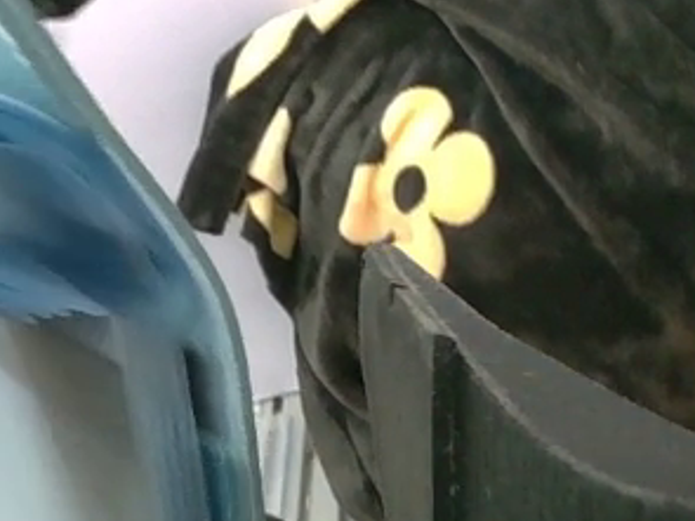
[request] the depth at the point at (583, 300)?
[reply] 53.2 cm
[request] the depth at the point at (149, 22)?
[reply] 67.2 cm
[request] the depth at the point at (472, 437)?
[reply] 9.0 cm
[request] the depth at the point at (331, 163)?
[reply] 59.6 cm
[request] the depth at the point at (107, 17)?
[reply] 67.5 cm
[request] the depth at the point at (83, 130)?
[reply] 10.7 cm
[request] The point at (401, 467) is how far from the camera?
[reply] 12.1 cm
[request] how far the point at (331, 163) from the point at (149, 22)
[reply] 18.0 cm
